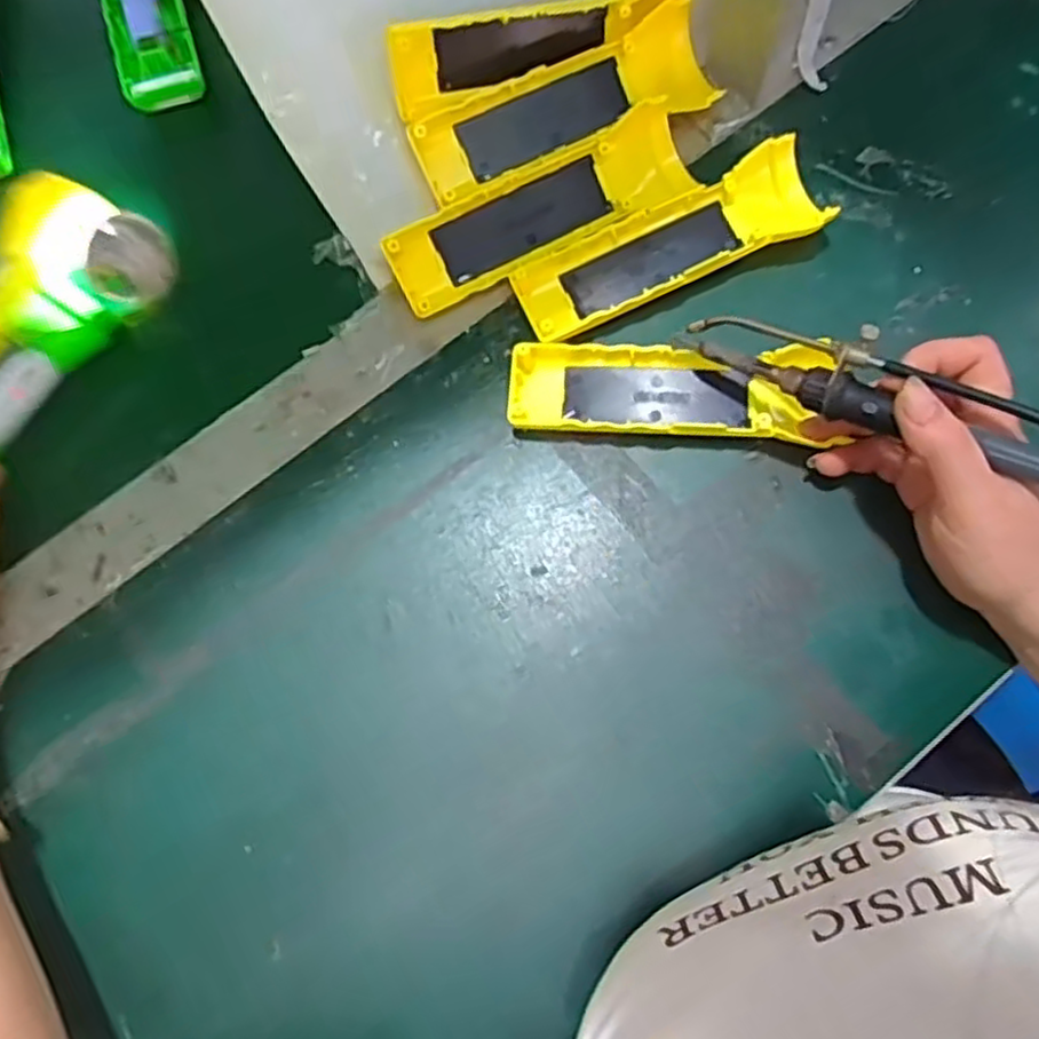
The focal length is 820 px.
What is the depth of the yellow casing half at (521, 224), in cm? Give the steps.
Opposite edges: (394, 278), (673, 141)
Real span ~ 16.1 cm
Apparent span = sqrt((673 - 394)**2 + (278 - 141)**2) = 311 px
Depth = focal length * real span / apparent span = 820 * 16.1 / 311 = 42.5 cm
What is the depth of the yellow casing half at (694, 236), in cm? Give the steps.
Opposite edges: (524, 316), (801, 177)
Real span ~ 15.9 cm
Apparent span = sqrt((801 - 524)**2 + (316 - 177)**2) = 310 px
Depth = focal length * real span / apparent span = 820 * 15.9 / 310 = 42.1 cm
